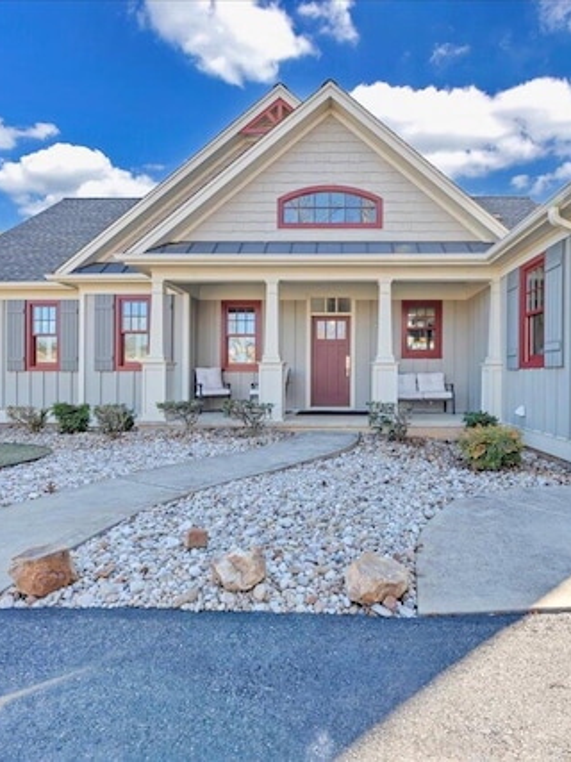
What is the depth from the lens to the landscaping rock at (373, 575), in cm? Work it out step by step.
Opposite edges: (344, 578), (411, 579)
True size across the line of sight: about 34.8 cm
Size in the image = sqrt((411 - 344)^2 + (579 - 578)^2) = 67 px
Focal length: about 510 px
Distance = focal length * true size / size in the image = 510 * 34.8 / 67 = 264.9 cm
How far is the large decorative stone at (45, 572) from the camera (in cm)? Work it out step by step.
Opposite edges: (8, 572), (74, 572)
True size across the line of sight: about 35.5 cm
Size in the image = 74 - 8 = 66 px
Distance = focal length * true size / size in the image = 510 * 35.5 / 66 = 274.3 cm
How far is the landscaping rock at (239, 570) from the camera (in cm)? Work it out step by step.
Opposite edges: (212, 570), (266, 570)
True size across the line of sight: about 29.6 cm
Size in the image = 266 - 212 = 54 px
Distance = focal length * true size / size in the image = 510 * 29.6 / 54 = 279.6 cm
